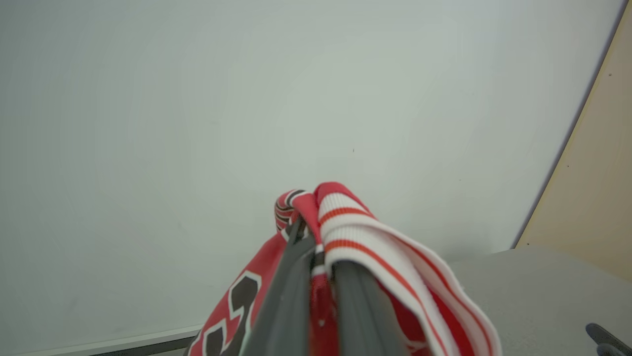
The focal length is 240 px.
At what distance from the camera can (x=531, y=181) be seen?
1287mm

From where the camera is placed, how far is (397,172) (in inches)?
30.83

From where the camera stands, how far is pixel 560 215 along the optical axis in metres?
1.21

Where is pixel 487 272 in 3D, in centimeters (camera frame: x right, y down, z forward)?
(48.5, 23.9, 67.4)

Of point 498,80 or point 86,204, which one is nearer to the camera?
point 86,204

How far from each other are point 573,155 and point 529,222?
15.93 inches

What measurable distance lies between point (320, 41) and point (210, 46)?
0.759 feet

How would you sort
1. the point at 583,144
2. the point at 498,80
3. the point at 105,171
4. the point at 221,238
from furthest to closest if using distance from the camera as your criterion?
the point at 583,144 > the point at 498,80 > the point at 221,238 > the point at 105,171

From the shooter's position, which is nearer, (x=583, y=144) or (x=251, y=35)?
(x=251, y=35)

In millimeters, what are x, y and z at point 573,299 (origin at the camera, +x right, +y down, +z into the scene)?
(687, 297, 605)

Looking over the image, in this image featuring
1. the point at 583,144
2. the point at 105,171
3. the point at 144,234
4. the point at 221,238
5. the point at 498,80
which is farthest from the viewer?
the point at 583,144

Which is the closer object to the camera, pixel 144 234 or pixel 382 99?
pixel 144 234

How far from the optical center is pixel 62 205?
16.33 inches

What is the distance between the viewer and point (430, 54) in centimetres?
66.9

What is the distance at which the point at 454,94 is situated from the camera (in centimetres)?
77.1

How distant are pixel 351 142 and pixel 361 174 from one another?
0.11 m

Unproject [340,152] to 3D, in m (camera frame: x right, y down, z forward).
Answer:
(0.063, -0.100, 0.652)

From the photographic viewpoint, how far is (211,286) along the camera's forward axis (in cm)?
61.8

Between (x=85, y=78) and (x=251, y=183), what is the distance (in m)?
0.34

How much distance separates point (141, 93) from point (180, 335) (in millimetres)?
592

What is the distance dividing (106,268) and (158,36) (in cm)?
46.8

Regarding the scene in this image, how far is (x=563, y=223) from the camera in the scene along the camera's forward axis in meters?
1.20

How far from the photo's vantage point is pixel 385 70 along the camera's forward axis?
24.60 inches
